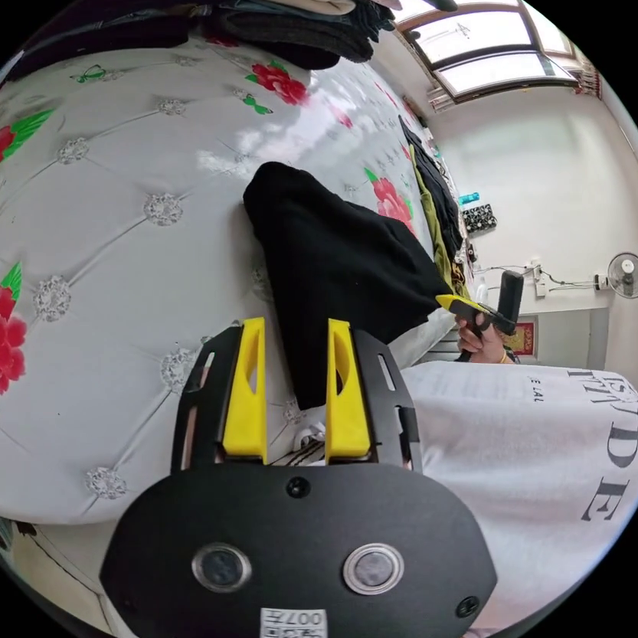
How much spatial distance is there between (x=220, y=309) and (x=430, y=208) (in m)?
0.707

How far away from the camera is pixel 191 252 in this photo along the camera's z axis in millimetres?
144

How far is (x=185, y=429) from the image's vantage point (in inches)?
2.36

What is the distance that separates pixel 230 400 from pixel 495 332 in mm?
398

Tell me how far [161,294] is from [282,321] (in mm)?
100

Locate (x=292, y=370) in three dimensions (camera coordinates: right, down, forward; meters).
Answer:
(-0.024, 0.046, 0.188)

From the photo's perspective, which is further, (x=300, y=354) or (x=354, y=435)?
(x=300, y=354)

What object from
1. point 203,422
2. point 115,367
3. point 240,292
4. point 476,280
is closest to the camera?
point 203,422

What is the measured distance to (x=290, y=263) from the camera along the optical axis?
0.174 m

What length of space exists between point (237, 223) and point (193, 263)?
0.187 feet

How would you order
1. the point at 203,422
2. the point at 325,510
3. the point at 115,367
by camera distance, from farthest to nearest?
the point at 115,367, the point at 203,422, the point at 325,510

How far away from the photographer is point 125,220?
106 mm

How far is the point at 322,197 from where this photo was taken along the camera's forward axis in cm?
18.7

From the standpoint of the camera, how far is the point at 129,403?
3.99 inches

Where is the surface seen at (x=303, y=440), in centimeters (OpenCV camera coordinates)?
(-1.4, 12.4, 20.1)

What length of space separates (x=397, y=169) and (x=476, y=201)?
4.889 feet

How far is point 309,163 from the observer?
24.5 cm

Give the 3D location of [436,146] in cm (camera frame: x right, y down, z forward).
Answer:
(112.8, -158.0, 145.3)

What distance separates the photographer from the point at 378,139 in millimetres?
453

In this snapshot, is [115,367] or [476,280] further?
[476,280]

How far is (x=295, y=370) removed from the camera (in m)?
0.184

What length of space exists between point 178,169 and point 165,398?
0.185 m

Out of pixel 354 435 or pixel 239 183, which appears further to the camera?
pixel 239 183
